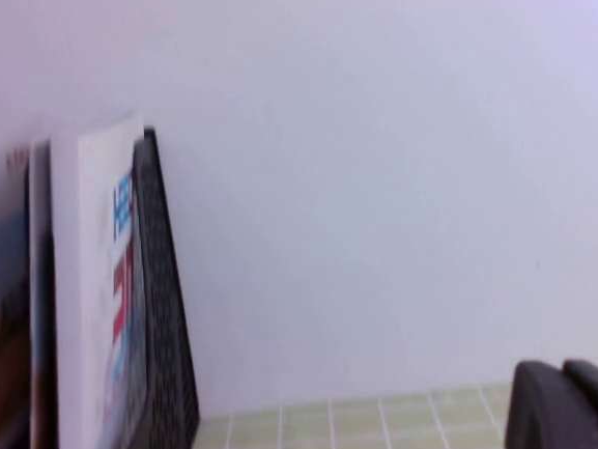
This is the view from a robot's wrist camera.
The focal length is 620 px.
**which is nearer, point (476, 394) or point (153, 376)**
Point (153, 376)

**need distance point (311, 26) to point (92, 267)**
Around 27 cm

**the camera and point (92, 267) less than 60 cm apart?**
Yes

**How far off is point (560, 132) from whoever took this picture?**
Around 51 cm

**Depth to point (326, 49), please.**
Around 51 cm

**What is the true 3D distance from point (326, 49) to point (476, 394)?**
Around 32 cm

